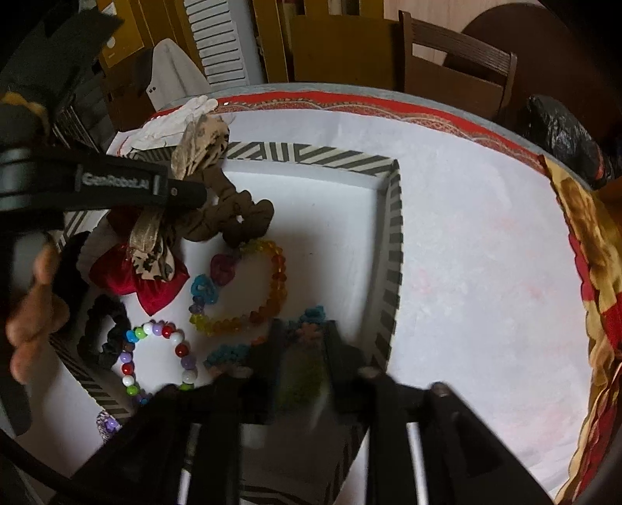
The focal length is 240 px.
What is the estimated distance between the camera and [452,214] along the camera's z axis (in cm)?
17.4

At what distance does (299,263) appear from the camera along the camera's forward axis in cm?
16.1

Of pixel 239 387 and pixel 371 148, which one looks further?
pixel 371 148

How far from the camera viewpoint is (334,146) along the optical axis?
0.224 metres

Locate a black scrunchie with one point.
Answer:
[104,330]

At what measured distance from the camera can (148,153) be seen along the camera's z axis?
210 mm

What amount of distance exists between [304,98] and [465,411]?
1.265 ft

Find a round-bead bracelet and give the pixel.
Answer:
(155, 357)

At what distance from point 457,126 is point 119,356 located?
468 millimetres

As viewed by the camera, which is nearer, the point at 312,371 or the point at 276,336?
the point at 276,336

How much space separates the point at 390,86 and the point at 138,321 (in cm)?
84.2

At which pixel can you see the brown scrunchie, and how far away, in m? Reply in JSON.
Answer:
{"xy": [233, 218], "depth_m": 0.158}

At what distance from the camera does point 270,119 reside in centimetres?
26.6

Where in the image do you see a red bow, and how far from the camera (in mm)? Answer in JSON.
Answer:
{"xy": [151, 288], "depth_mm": 147}

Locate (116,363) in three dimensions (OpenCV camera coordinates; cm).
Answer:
(-14.5, 7.6, 13.4)

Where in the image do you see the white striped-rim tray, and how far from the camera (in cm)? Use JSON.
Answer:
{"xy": [392, 253], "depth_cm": 13.1}

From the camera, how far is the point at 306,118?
0.849 feet

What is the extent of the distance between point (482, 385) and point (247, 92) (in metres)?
0.498

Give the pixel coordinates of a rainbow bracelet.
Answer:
(268, 295)

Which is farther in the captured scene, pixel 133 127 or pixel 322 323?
pixel 133 127

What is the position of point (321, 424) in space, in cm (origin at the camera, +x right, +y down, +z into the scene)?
(1.2, 8.9, 11.3)

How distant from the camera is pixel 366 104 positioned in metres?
0.272

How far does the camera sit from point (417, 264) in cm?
15.6
